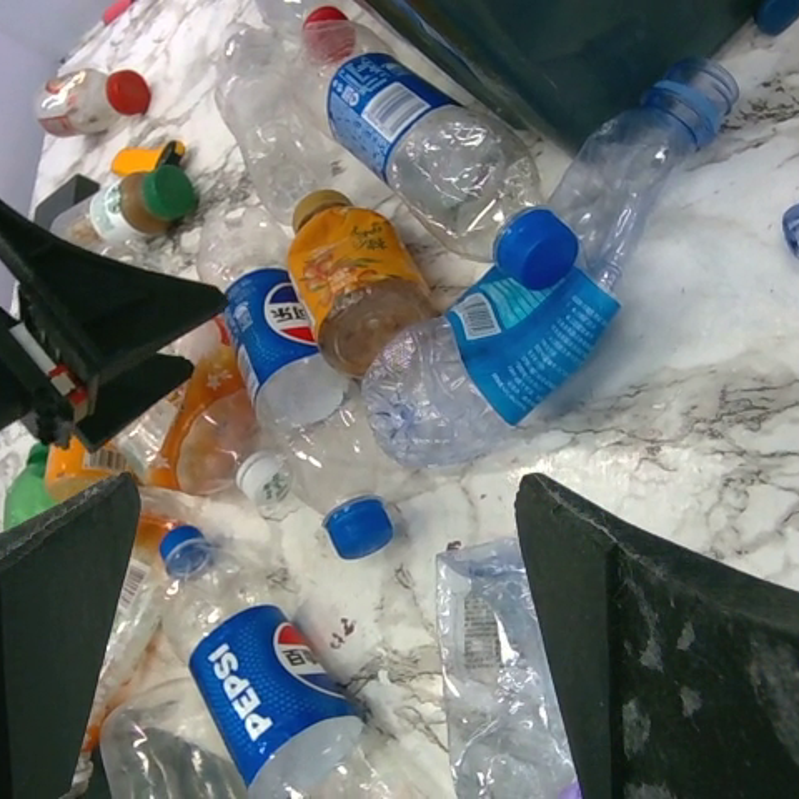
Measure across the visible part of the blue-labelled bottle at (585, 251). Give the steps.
Physical size ~ 20.3 cm
Endpoints: (390, 455), (736, 95)
Apparent size = sqrt((736 - 390)**2 + (455 - 95)**2) = 499 px
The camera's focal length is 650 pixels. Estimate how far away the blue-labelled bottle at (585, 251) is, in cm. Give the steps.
Depth = focal length * physical size / apparent size = 650 * 20.3 / 499 = 26.4 cm
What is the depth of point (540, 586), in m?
0.13
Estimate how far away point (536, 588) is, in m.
0.13
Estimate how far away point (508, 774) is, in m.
0.26
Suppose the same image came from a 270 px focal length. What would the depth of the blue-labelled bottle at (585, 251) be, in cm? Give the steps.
Depth = focal length * physical size / apparent size = 270 * 20.3 / 499 = 11.0 cm
